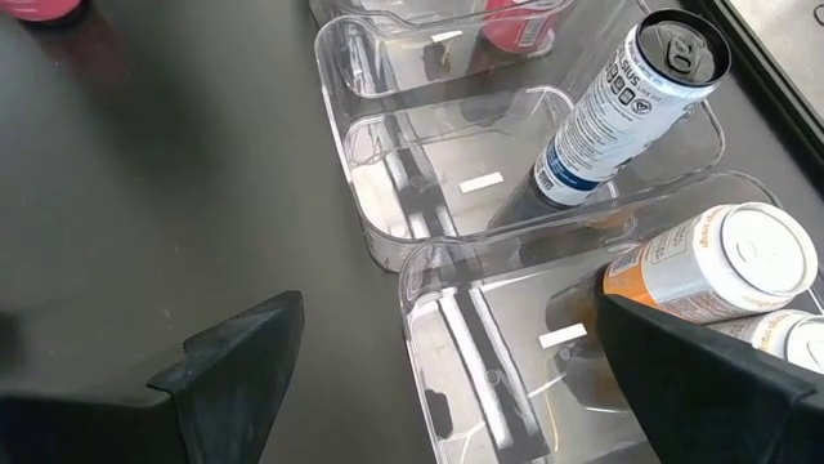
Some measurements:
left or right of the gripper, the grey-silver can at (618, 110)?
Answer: right
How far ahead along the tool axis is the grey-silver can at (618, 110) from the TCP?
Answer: 16.9 centimeters
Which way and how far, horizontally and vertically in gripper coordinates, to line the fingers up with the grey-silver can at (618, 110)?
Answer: right: 11.4 centimeters and up: 3.8 centimeters
